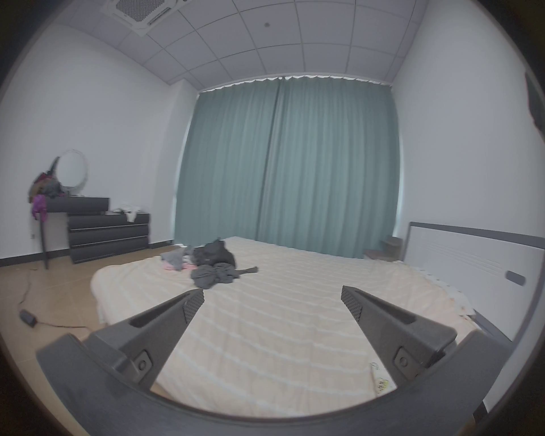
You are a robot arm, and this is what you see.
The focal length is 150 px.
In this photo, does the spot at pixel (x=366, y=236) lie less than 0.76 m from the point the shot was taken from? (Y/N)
N
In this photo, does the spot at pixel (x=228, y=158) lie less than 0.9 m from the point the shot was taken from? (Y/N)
N
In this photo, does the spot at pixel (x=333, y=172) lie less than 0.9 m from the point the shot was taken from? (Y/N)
N
